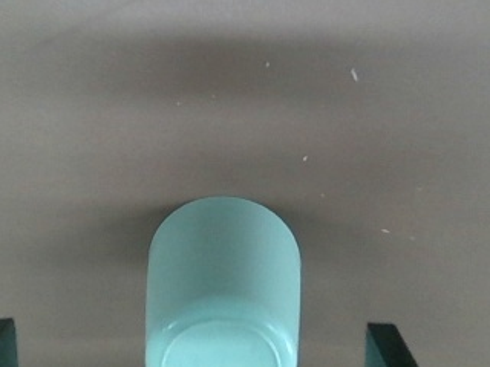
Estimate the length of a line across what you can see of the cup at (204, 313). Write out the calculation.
Actual size ≈ 6.3 cm
Edge pixels: (146, 313), (300, 313)
Apparent size = 300 - 146 = 154 px
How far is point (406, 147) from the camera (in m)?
0.281
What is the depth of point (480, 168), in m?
0.284
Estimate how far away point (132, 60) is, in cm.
27.0
